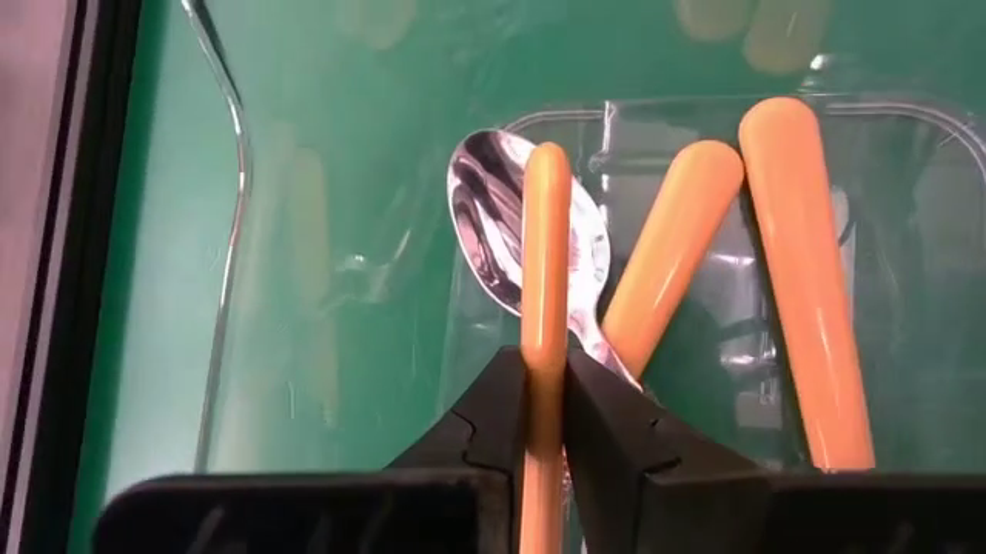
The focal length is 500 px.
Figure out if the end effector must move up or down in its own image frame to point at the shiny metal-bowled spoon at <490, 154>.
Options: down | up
up
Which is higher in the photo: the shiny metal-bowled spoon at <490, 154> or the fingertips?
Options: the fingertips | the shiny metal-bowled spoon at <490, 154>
the shiny metal-bowled spoon at <490, 154>
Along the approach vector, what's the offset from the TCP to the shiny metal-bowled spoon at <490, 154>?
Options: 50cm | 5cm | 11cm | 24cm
5cm
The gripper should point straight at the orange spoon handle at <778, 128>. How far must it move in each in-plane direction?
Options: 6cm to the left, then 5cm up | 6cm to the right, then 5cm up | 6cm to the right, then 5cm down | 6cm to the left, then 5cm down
6cm to the right, then 5cm up
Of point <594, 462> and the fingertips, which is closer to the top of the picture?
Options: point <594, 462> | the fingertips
the fingertips
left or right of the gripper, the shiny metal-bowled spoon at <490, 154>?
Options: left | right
left
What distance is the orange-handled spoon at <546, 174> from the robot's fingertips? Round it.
4cm.
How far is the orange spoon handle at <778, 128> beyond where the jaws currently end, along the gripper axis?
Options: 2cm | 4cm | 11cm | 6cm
4cm
